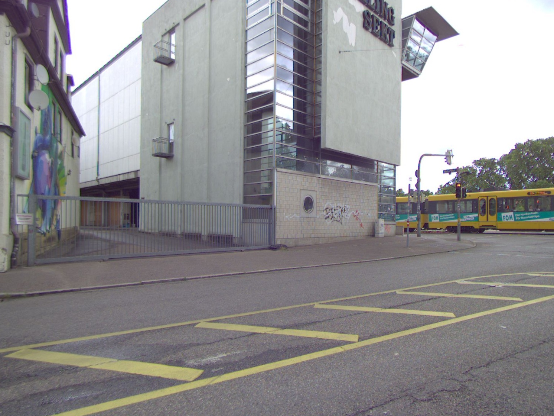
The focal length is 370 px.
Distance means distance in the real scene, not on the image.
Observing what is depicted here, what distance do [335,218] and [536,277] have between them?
12950mm

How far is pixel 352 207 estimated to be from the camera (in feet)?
73.2

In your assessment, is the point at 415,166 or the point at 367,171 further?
the point at 415,166

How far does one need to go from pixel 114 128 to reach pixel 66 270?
95.1ft

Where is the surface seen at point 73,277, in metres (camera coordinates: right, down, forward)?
(-4.94, 1.62, 8.83)

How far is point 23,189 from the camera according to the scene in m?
11.7

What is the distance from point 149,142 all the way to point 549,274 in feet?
80.2

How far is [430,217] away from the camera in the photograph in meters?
34.4

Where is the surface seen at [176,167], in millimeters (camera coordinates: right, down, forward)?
(-6456, -2510, 23606)

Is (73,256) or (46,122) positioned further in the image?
(46,122)

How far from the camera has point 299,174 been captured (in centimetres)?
1900

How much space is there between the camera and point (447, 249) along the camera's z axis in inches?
619

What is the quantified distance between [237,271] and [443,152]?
2573 cm

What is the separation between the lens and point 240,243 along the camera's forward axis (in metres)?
15.9

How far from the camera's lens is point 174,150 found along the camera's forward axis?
79.2ft

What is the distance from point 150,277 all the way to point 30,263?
418 centimetres

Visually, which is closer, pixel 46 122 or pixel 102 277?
pixel 102 277

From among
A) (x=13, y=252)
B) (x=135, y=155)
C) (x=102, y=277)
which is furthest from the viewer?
(x=135, y=155)

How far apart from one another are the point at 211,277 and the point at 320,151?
1278 centimetres

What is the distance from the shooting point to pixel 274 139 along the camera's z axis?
58.6 ft

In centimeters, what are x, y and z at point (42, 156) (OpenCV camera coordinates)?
(-912, -192, 1422)

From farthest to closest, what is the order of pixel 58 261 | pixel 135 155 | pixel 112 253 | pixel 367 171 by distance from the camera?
pixel 135 155 → pixel 367 171 → pixel 112 253 → pixel 58 261

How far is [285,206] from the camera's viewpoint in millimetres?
18179
